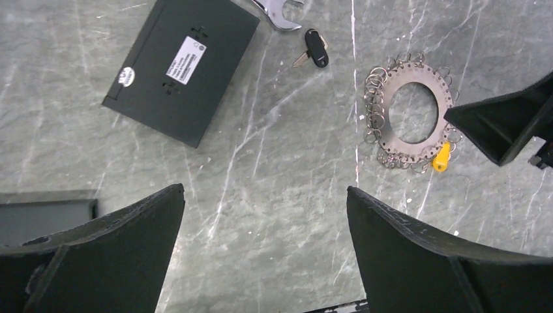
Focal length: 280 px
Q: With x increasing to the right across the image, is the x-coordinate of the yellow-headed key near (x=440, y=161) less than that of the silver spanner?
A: no
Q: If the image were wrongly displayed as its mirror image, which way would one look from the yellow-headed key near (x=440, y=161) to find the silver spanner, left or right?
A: right
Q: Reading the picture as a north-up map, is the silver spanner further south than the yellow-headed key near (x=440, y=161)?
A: no
